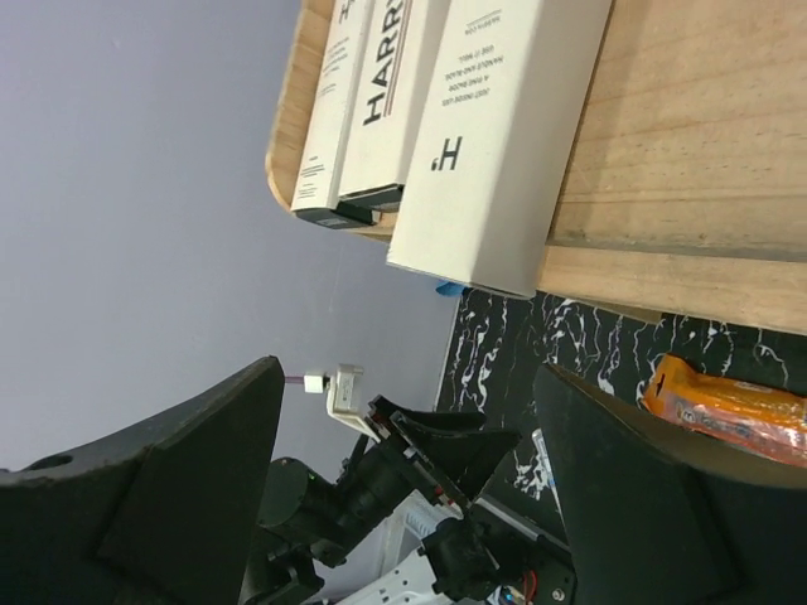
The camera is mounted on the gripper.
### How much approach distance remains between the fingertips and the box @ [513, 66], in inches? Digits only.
3.4

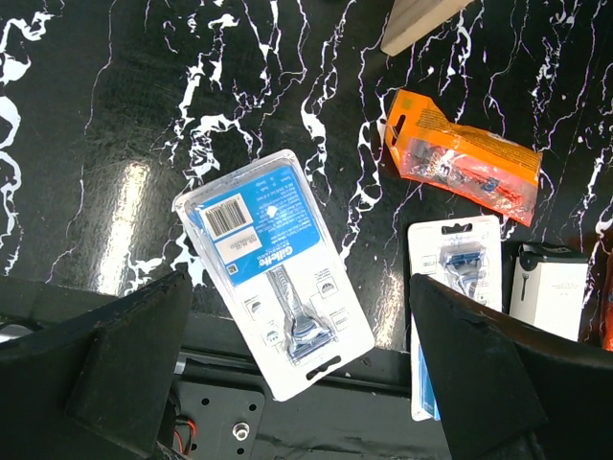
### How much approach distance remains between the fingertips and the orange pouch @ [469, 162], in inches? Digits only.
6.9

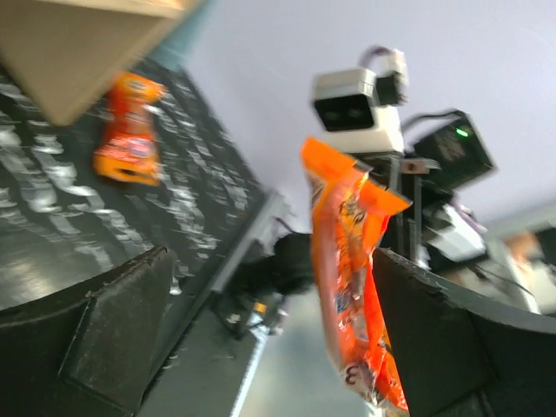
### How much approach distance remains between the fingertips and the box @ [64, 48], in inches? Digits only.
10.6

